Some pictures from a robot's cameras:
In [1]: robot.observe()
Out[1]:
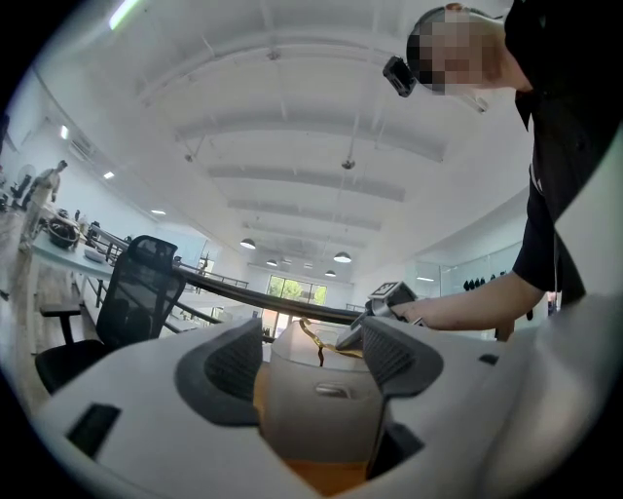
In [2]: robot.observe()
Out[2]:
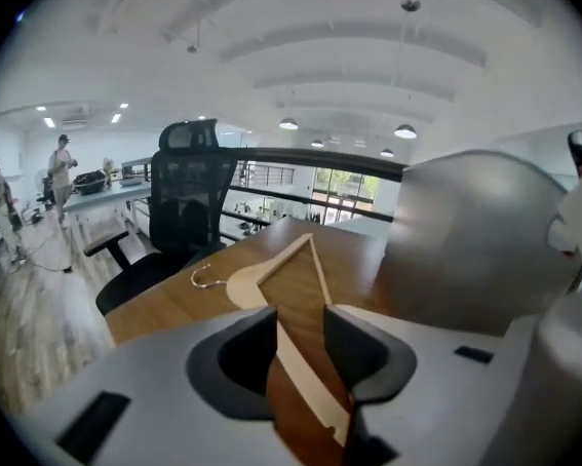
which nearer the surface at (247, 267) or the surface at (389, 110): The surface at (247, 267).
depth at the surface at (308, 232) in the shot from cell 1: 19 feet.
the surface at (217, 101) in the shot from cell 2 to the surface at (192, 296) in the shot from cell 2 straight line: 16 feet.
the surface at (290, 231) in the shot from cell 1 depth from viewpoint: 19 feet.
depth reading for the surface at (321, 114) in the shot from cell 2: 16 feet.
